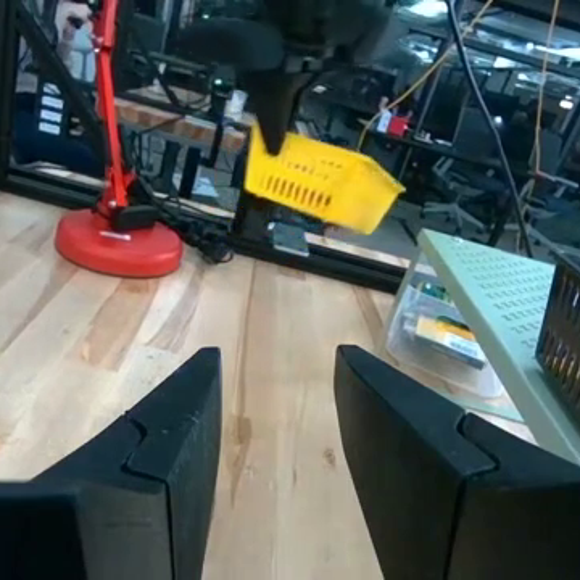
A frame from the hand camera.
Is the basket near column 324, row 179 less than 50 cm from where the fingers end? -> yes
